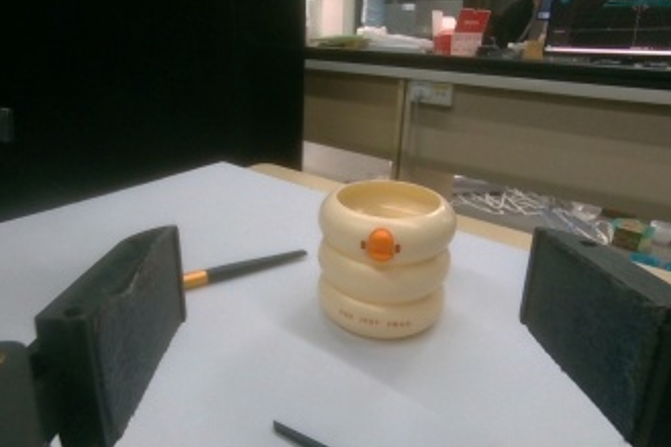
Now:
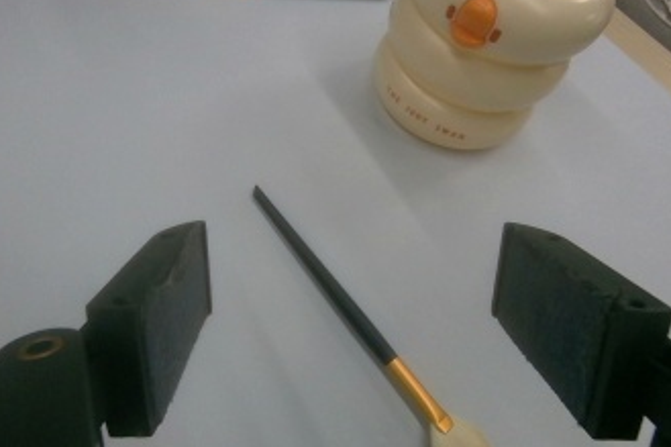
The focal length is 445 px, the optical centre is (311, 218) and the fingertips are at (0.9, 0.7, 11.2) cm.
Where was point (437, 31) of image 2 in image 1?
[358, 260]
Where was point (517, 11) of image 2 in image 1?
[401, 231]
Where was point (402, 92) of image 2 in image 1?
[352, 309]
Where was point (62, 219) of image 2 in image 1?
out of view
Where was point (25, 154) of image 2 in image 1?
out of view
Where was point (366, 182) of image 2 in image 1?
[356, 385]
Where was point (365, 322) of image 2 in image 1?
out of view
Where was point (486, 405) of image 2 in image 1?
out of view
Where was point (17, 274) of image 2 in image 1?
out of view
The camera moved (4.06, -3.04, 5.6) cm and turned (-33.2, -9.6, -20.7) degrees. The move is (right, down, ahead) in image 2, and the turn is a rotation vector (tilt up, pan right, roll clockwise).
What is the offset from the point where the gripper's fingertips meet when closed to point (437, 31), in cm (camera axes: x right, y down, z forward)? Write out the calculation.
In image 1: (358, 260)
Lens distortion: small
Without the rotation = (358, 260) rotated by (33.2, 9.6, 20.7) degrees = (477, 19)
Shift in x = 477 - 437 = 40 px
Pixels from centre = 477 - 311 = 166 px
Depth = (focal length · move right - pixels from centre · move ahead) / shift = (445 · 4.06 - 166 · 5.6) / 40 = (1806.7 - 929.6) / 40 = 877.1 / 40 = 21.9 cm
Right of the camera = (x - centre x) · depth / focal length = (437 - 311) · 21.9 / 445 = 6.2 cm
Down from the camera = (y - centre y) · depth / focal length = (31 - 218) · 21.9 / 445 = -9.2 cm
From the fingertips = (right, down, depth) - fingertips = (6.2, -9.2, 21.9) - (0.9, 0.7, 11.2) = (5.3, -9.9, 10.7) cm
Between the fingers? no
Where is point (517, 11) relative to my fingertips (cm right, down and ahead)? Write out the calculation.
In image 1: (401, 231)
Lens distortion: small
Without the rotation = (401, 231) rotated by (33.2, 9.6, 20.7) degrees = (543, 1)
Shift in x = 543 - 517 = 26 px
Pixels from centre = 543 - 311 = 232 px
Depth = (focal length · move right - pixels from centre · move ahead) / shift = (445 · 4.06 - 232 · 5.6) / 26 = (1806.7 - 1299.2) / 26 = 507.5 / 26 = 19.5 cm
Right of the camera ≈ 9.2 cm
Down from the camera ≈ -9.2 cm
From the fingertips = (right, down, depth) - fingertips = (9.2, -9.2, 19.5) - (0.9, 0.7, 11.2) = (8.3, -9.9, 8.3) cm
Between the fingers? no
